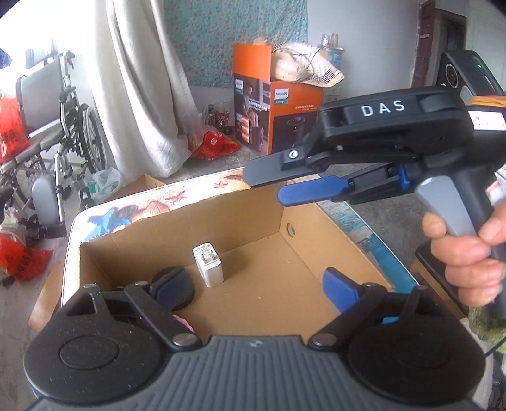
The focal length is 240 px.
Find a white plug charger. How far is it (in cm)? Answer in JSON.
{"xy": [207, 264], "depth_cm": 30.2}
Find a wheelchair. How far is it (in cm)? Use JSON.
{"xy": [63, 126], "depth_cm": 82.1}
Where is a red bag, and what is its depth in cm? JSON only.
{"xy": [215, 144], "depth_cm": 143.7}
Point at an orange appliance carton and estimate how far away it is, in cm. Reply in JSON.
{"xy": [278, 107], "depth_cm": 127.8}
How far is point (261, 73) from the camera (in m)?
1.172
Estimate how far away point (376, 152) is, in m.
0.124
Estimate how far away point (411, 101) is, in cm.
8.8
